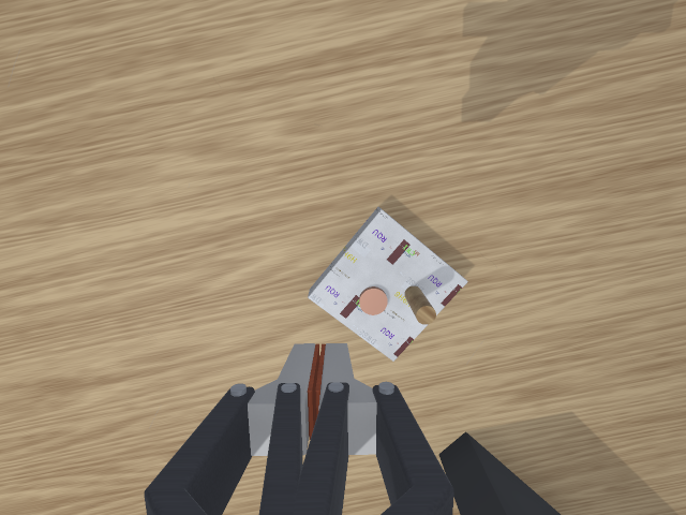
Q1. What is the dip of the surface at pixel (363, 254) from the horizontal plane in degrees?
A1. about 0 degrees

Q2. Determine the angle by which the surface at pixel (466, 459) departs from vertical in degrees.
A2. about 0 degrees

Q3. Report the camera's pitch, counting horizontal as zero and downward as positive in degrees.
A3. about 76 degrees

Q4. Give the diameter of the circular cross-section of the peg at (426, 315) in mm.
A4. about 18 millimetres

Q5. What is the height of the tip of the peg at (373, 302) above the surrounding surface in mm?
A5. about 6 millimetres

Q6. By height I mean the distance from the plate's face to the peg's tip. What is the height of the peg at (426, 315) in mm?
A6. about 55 millimetres

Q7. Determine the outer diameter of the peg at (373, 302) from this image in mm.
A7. about 29 millimetres

